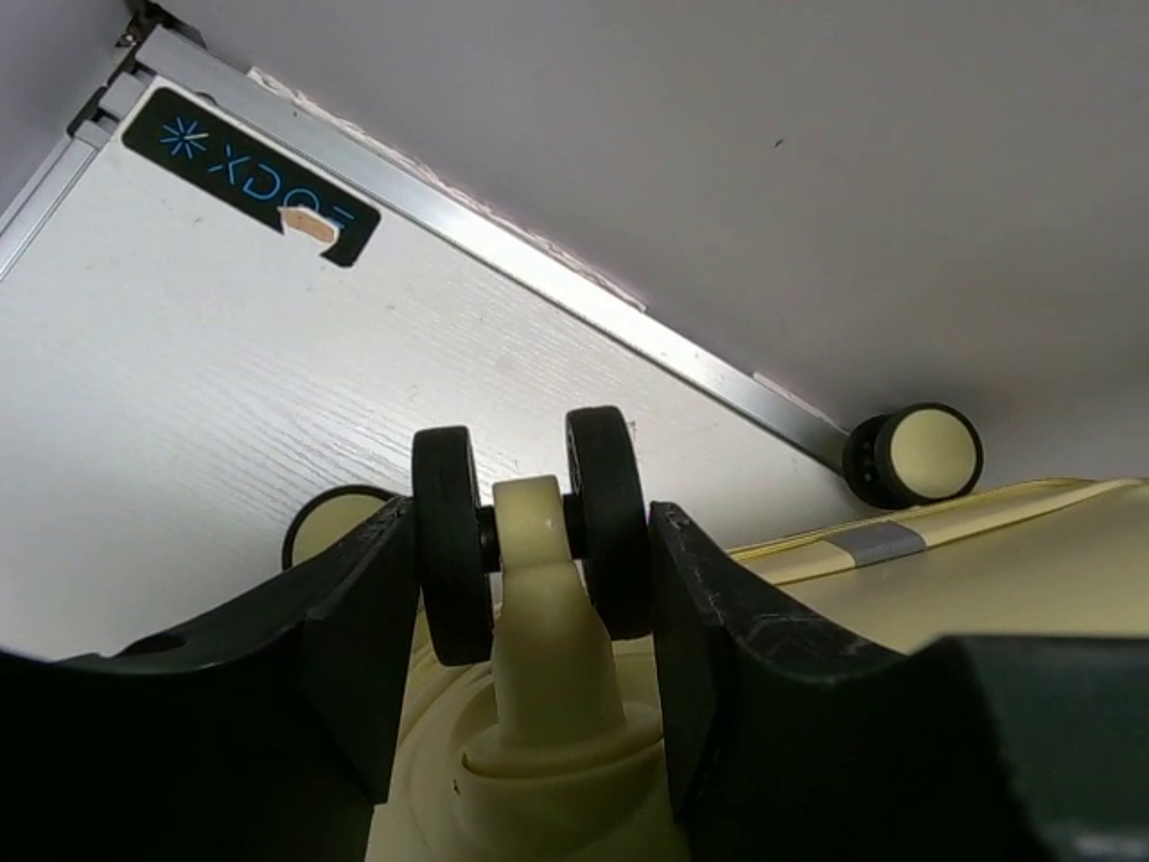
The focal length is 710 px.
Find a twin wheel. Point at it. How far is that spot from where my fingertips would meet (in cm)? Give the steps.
Where the fingertips would meet: at (535, 517), depth ≈ 14.9 cm
Twin wheel: at (609, 512), depth ≈ 14.0 cm
Forward = object depth − fingertip depth = 14.0 − 14.9 = -0.9 cm
Right of the fingertips ≈ 1.5 cm
Down from the fingertips ≈ -0.2 cm
Total distance = √(forward² + right² + down²) = √((-0.9)² + 1.5² + (-0.2)²) = 1.8 cm
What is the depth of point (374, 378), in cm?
32.2
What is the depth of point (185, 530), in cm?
28.9
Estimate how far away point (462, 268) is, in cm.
34.2
